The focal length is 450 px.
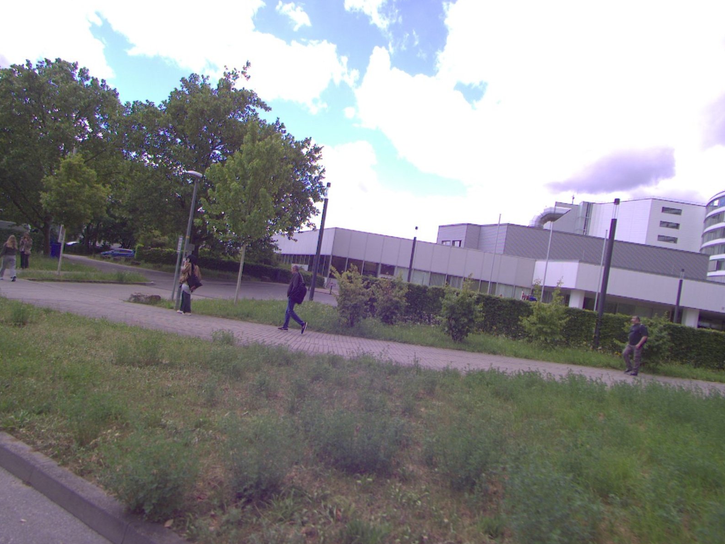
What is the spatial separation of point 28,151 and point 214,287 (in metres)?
14.6

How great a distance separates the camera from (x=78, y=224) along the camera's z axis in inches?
801

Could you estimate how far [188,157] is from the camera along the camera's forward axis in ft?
88.6

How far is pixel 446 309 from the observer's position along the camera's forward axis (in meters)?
14.5

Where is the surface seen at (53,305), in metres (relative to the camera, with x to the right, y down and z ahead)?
(-7.37, 0.79, 10.91)

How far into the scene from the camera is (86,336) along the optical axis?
286 inches

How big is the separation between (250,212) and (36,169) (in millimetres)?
27150

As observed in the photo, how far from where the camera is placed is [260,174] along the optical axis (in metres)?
15.1

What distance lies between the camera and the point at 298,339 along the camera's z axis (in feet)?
35.7

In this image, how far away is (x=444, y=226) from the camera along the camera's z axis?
5684 cm

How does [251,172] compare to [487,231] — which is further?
[487,231]

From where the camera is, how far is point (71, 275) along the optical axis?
1999 centimetres

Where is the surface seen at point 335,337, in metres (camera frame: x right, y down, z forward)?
(-0.72, 1.70, 12.11)

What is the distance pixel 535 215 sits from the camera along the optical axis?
50.5m

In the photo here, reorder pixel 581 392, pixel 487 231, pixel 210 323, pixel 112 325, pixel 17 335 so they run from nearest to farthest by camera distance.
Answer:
pixel 17 335, pixel 581 392, pixel 112 325, pixel 210 323, pixel 487 231

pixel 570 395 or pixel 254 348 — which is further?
pixel 254 348

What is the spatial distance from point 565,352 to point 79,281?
64.6 ft

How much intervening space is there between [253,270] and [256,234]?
2439 cm

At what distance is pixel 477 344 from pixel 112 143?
92.5ft

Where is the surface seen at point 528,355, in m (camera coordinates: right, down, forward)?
(4.93, 2.38, 13.32)

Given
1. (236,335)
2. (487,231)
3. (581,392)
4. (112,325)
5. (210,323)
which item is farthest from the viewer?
(487,231)

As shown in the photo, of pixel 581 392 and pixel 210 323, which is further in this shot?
pixel 210 323

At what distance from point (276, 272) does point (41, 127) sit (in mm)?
18511
